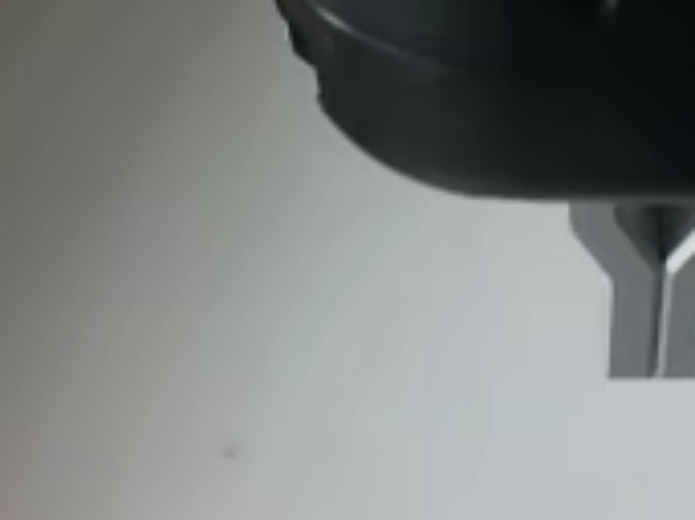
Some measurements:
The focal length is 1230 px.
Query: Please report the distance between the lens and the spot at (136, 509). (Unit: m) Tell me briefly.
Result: I'd estimate 1.38 m.
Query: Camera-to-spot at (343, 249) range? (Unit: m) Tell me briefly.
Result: 1.42 m from the camera.
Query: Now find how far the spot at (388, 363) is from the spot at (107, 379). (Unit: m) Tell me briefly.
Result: My estimate is 0.40 m.
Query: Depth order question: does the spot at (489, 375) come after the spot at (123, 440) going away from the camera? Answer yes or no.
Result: No.
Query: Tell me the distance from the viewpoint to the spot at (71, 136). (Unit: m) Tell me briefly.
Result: 1.86 m from the camera.
